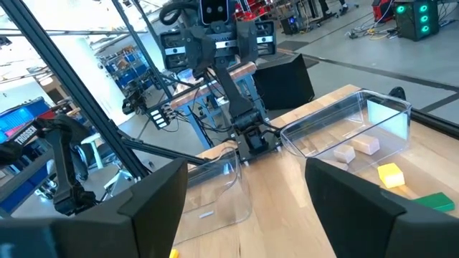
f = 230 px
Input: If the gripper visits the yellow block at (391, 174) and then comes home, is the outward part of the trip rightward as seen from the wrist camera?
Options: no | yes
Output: yes
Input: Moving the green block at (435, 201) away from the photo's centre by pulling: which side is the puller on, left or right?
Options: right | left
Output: right
